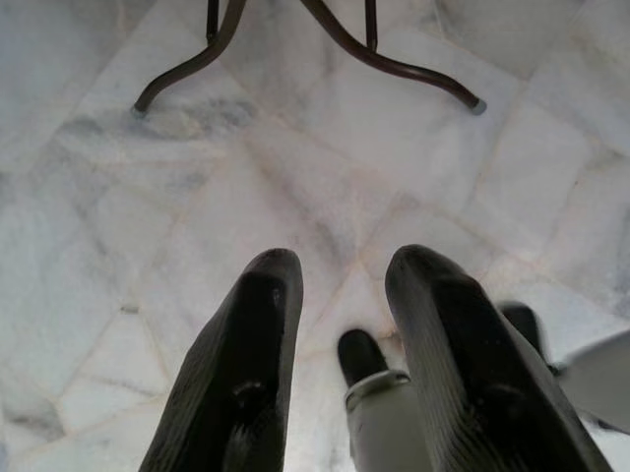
> What's the z-distance of pixel (280, 75) from the camera?
I'd estimate 0.776 m.
> is pixel (64, 205) closer than 1 m to the camera
yes
> How far is pixel (315, 247) from me, looking through this camera?
Maybe 0.708 m.
> At what distance from the camera does pixel (430, 220) appear?
About 0.700 m.
